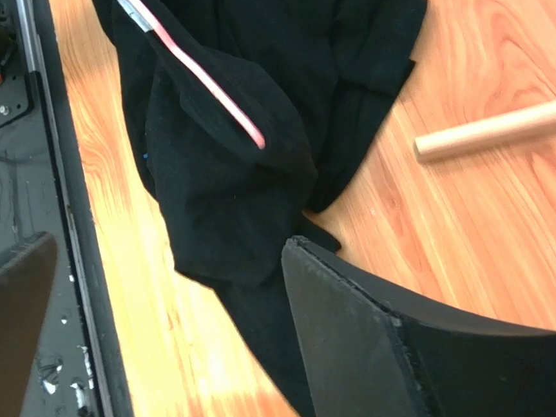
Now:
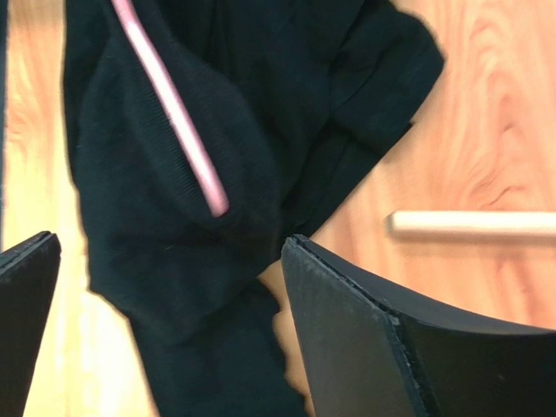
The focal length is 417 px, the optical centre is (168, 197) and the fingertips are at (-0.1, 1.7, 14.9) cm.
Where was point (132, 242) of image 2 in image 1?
[207, 200]
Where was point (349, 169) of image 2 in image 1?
[369, 116]
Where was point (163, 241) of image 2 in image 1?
[231, 190]
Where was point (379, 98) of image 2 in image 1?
[378, 50]
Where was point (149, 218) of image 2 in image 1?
[216, 174]
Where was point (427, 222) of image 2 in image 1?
[447, 138]
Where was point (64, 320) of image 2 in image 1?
[163, 301]
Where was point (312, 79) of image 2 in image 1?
[315, 51]
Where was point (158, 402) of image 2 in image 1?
[255, 351]
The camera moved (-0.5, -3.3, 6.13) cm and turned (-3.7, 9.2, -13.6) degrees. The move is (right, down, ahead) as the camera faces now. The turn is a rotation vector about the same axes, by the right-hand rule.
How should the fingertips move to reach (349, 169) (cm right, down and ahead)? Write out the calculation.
Match in image 1: (369, 116)
Lens distortion: small
With the camera's turn undone = (369, 116) rotated by (3.7, -9.2, 13.6) degrees = (309, 134)
Parallax in x = 309 - 349 = -40 px
Pixels from centre = 309 - 168 = 141 px
Depth = (focal length * move right - pixels from centre * move ahead) / parallax = (417 * (-0.5) - 141 * 6.13) / (-40) = (-208.5 - 864.33) / (-40) = -1072.83 / (-40) = 26.8 cm
Right of the camera = (x - centre x) * depth / focal length = (349 - 168) * 26.8 / 417 = 11.6 cm
Down from the camera = (y - centre y) * depth / focal length = (169 - 197) * 26.8 / 417 = -1.8 cm
From the fingertips = (right, down, depth) - fingertips = (11.6, -1.8, 26.8) - (-0.1, 1.7, 14.9) = (11.7, -3.5, 11.9) cm
Is that point where the fingertips would close? no
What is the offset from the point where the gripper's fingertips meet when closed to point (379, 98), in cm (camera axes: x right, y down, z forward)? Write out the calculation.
Match in image 1: (378, 50)
Lens distortion: small
With the camera's turn undone = (378, 50) rotated by (3.7, -9.2, 13.6) degrees = (333, 75)
Parallax in x = 333 - 379 = -46 px
Pixels from centre = 333 - 168 = 165 px
Depth = (focal length * move right - pixels from centre * move ahead) / parallax = (417 * (-0.5) - 165 * 6.13) / (-46) = (-208.5 - 1011.45) / (-46) = -1219.95 / (-46) = 26.5 cm
Right of the camera ~ 13.6 cm
Down from the camera ~ -6.3 cm
From the fingertips = (right, down, depth) - fingertips = (13.6, -6.3, 26.5) - (-0.1, 1.7, 14.9) = (13.7, -8.0, 11.6) cm
Is that point where the fingertips would close? no
